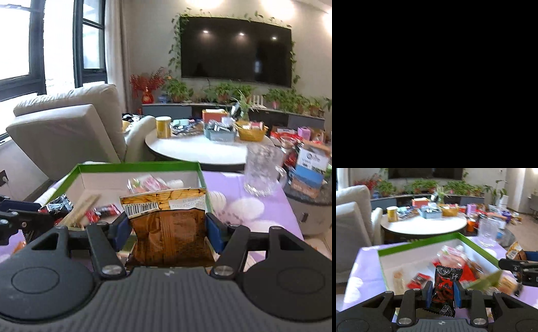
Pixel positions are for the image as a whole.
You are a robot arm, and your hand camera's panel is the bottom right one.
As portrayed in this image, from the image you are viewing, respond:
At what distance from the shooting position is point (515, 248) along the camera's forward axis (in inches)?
7.54

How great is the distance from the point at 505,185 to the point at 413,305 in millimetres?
4111

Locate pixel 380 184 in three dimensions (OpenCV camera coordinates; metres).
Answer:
(-1.036, -1.194, 1.935)

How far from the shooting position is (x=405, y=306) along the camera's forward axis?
7.3 cm

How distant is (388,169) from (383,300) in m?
2.512

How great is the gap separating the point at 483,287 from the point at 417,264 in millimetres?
203

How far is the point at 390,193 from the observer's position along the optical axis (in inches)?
82.31

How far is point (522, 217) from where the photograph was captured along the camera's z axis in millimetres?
3270

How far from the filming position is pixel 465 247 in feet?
1.369

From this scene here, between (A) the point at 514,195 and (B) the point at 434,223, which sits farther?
(A) the point at 514,195

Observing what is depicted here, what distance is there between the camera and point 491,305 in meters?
0.084

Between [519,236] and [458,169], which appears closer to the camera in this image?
[519,236]

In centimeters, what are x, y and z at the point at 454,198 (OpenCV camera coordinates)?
(34.0, -105.6, 247.0)

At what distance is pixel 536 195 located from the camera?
9.068 feet

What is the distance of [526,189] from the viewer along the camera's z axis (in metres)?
3.139

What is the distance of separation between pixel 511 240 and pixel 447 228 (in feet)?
1.939

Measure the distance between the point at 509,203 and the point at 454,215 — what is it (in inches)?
139.94

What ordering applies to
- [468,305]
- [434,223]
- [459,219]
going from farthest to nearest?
[459,219], [434,223], [468,305]

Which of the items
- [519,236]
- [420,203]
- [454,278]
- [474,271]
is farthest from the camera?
[519,236]

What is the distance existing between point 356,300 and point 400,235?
1.942 feet

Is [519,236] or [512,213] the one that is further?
[512,213]

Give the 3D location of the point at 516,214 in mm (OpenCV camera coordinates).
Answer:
(1983, -914, 2656)

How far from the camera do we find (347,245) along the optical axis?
0.550m
